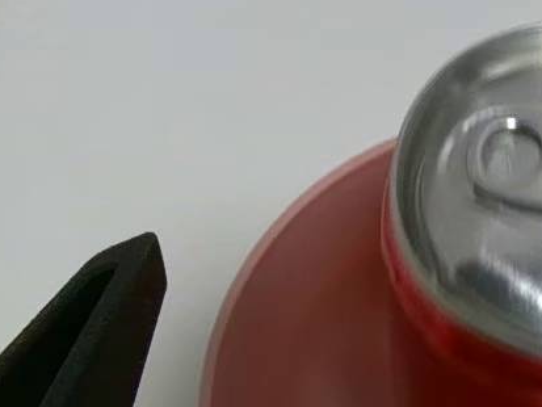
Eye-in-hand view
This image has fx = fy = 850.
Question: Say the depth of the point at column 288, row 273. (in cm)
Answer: Approximately 21.0 centimetres.

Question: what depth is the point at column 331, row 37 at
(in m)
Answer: Approximately 0.351 metres.

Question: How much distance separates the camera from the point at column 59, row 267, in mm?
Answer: Approximately 304 millimetres.

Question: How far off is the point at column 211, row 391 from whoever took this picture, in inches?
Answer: Approximately 7.4 inches.

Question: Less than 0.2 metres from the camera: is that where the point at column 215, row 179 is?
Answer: No.

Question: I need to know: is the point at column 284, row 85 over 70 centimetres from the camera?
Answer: No.

